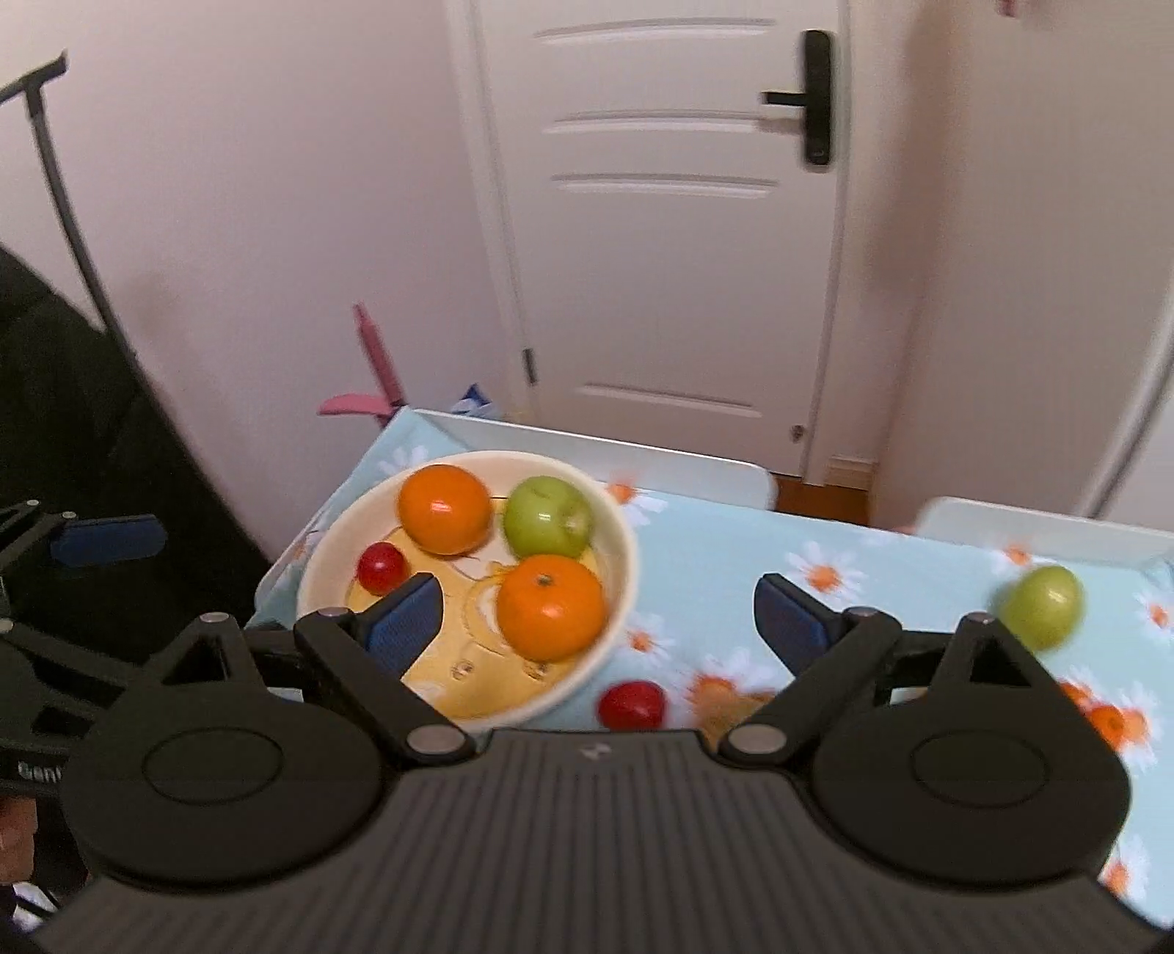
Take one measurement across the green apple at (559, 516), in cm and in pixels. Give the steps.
Real size ~ 5.1 cm
Opposite edges: (502, 517), (592, 516)
Size in the image = sqrt((592 - 502)**2 + (517 - 516)**2) = 90 px
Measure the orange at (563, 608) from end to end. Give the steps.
Real size ~ 5.5 cm
Opposite edges: (496, 608), (606, 608)
Size in the image = 606 - 496 = 110 px
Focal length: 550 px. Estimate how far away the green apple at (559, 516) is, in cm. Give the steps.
Depth = focal length * real size / size in the image = 550 * 5.1 / 90 = 31.2 cm
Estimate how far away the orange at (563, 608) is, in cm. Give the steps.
Depth = focal length * real size / size in the image = 550 * 5.5 / 110 = 27.5 cm
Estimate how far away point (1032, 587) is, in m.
0.23
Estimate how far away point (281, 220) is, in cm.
70.0
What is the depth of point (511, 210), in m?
1.19
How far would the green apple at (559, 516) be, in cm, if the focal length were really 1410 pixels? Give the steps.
Depth = focal length * real size / size in the image = 1410 * 5.1 / 90 = 79.9 cm
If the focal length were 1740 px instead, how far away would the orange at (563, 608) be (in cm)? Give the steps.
Depth = focal length * real size / size in the image = 1740 * 5.5 / 110 = 87.0 cm
